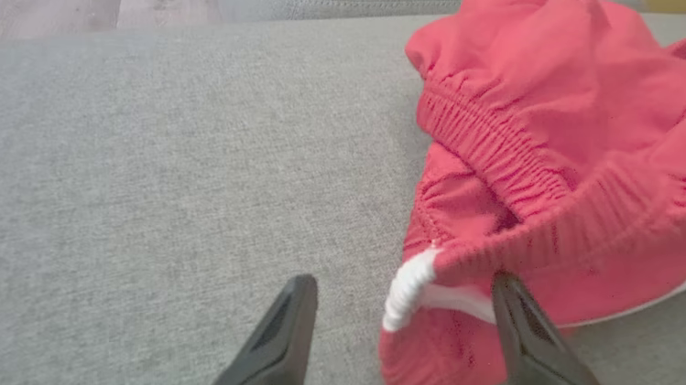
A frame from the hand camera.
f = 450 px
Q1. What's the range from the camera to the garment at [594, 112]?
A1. Looking through the camera, the garment at [594, 112] is about 145 mm away.

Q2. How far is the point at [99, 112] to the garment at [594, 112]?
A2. The direct distance between the point at [99, 112] and the garment at [594, 112] works out to 208 mm.

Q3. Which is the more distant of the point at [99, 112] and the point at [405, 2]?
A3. Comparing the point at [99, 112] with the point at [405, 2], the object at greater depth is the point at [405, 2].

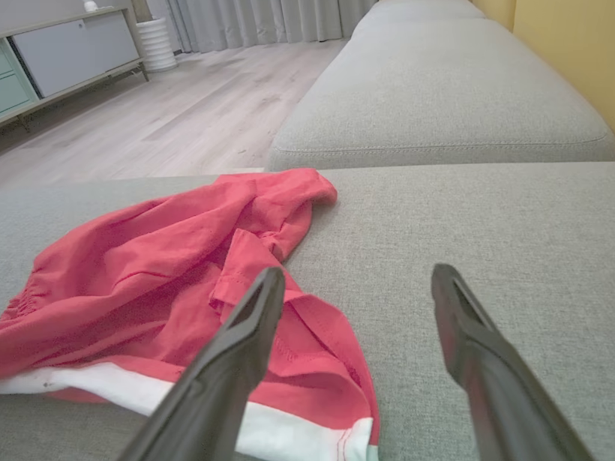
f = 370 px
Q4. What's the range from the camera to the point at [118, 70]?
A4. Looking through the camera, the point at [118, 70] is about 2652 mm away.

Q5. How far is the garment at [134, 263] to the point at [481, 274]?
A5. The direct distance between the garment at [134, 263] and the point at [481, 274] works out to 221 mm.

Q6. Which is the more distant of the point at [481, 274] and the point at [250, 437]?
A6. Comparing the point at [481, 274] with the point at [250, 437], the object at greater depth is the point at [481, 274].

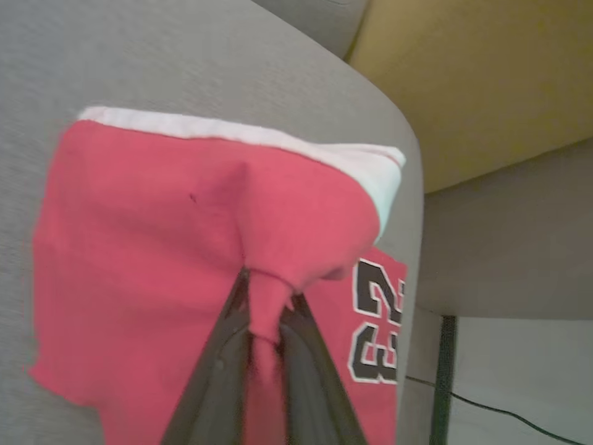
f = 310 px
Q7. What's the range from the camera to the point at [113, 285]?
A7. Looking through the camera, the point at [113, 285] is about 147 mm away.

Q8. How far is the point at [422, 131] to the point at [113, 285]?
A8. The direct distance between the point at [422, 131] and the point at [113, 285] works out to 450 mm.

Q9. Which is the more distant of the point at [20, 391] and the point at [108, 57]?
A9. Comparing the point at [20, 391] with the point at [108, 57], the object at greater depth is the point at [108, 57].

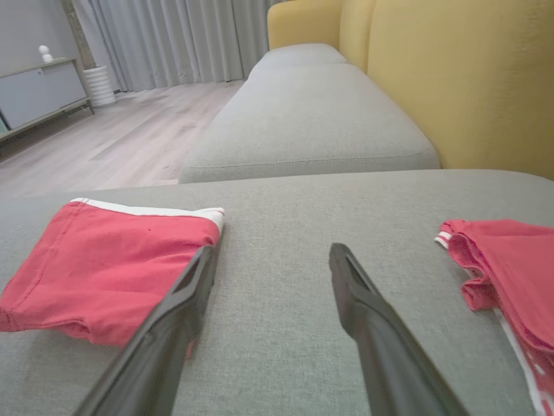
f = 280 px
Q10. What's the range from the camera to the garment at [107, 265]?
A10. Looking through the camera, the garment at [107, 265] is about 234 mm away.

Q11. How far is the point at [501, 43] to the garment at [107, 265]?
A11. The direct distance between the point at [501, 43] and the garment at [107, 265] works out to 613 mm.

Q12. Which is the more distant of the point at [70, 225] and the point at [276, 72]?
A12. Comparing the point at [70, 225] with the point at [276, 72], the object at greater depth is the point at [276, 72].

